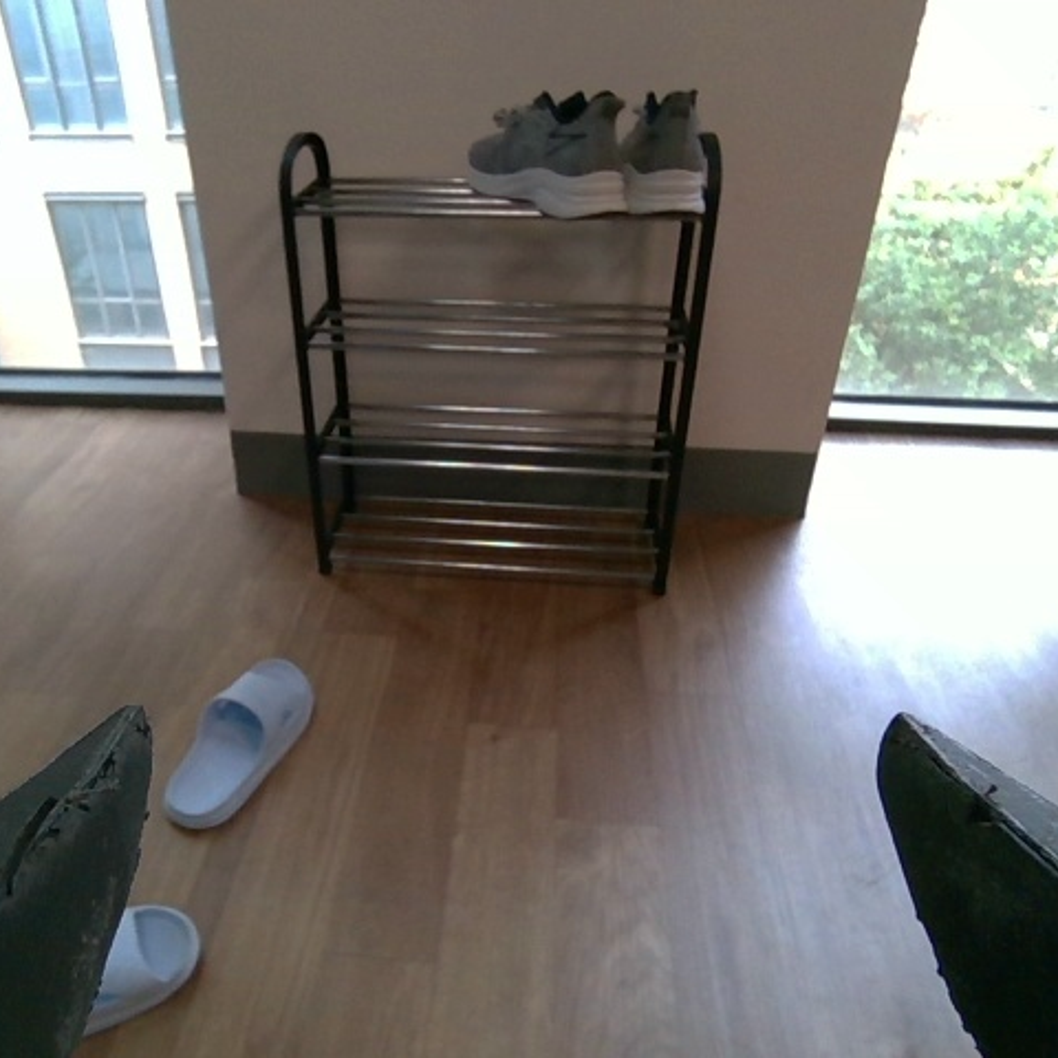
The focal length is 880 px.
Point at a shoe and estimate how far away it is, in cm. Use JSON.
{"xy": [554, 155], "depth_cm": 87.9}
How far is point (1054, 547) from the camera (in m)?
1.249
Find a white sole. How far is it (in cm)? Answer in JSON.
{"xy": [598, 192], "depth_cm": 88.3}
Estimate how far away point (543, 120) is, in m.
0.893
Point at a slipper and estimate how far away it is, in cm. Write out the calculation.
Location: (250, 726)
Edges: (171, 819), (297, 668)
Size in pixels = √((297 − 171)² + (819 − 668)²) = 197 px
Real size ≈ 19.5 cm
Distance = focal length × real size / size in pixels = 880 × 19.5 / 197 = 87.1 cm
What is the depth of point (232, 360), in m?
1.291
